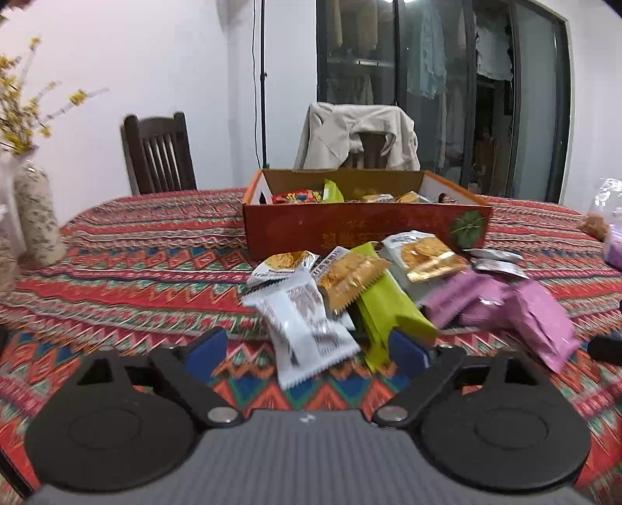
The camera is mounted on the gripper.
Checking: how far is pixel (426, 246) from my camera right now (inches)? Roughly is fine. around 10 in
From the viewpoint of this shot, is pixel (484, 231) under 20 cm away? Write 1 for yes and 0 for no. 0
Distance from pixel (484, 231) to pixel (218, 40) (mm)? around 1767 mm
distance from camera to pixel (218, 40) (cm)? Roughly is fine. around 130 cm
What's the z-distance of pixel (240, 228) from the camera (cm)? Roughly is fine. around 43 cm
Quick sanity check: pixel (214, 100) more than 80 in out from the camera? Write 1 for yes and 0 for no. 0
